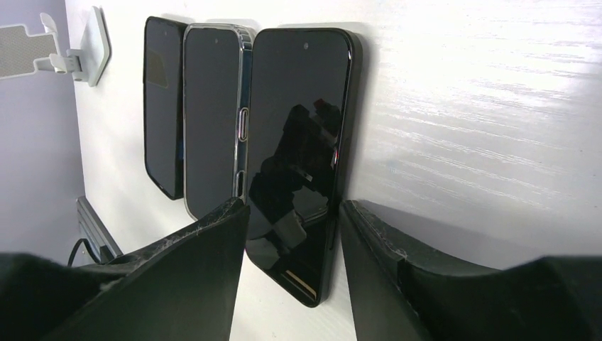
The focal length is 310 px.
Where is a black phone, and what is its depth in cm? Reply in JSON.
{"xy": [164, 31], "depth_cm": 24.2}
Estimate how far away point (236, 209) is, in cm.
12.7
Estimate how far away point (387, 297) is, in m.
0.08
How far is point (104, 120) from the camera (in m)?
0.43
